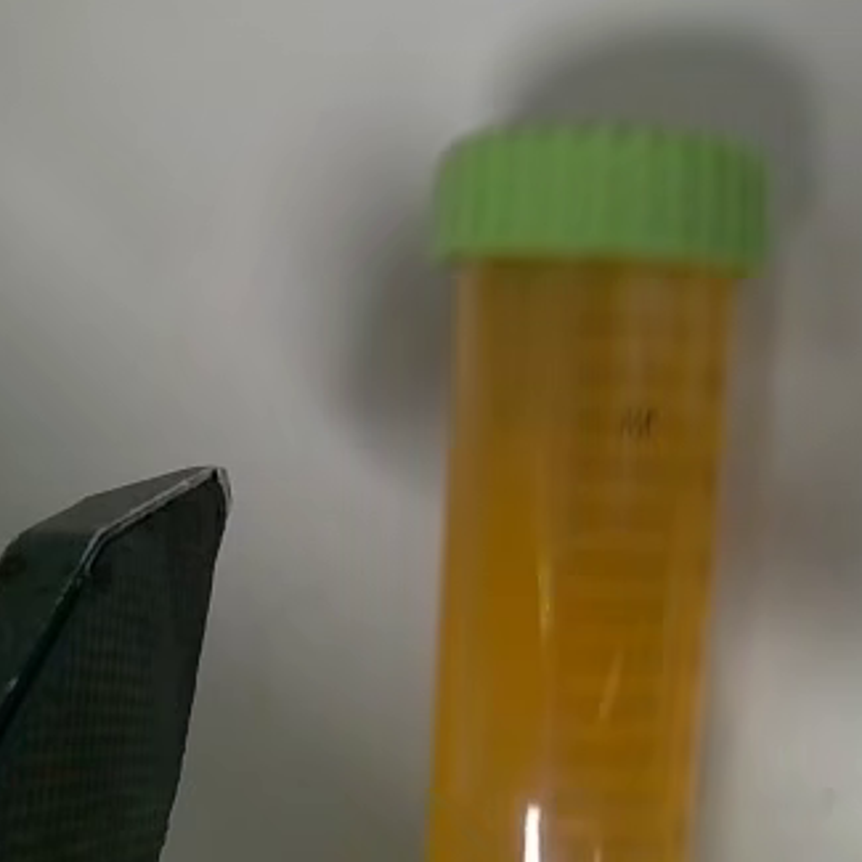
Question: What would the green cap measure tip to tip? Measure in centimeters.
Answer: 3.3 cm.

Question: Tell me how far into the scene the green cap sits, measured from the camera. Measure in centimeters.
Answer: 9.7 cm.

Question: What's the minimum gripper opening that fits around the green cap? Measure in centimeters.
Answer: 1.2 cm.

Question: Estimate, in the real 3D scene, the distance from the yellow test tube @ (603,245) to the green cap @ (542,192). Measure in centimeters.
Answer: 0.7 cm.

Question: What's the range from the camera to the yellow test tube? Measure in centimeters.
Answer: 9.7 cm.

